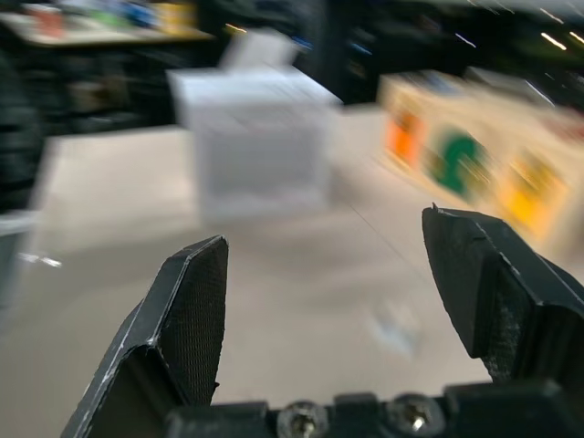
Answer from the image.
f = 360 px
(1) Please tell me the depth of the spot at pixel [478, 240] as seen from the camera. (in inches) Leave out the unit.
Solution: 2.8
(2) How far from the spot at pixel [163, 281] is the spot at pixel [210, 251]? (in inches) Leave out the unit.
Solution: 0.7
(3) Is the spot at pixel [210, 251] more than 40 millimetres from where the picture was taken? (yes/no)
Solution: yes
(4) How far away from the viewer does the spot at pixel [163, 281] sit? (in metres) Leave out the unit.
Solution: 0.072
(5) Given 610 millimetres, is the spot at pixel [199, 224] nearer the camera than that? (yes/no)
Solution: yes
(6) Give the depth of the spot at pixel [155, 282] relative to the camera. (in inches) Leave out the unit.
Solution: 2.8
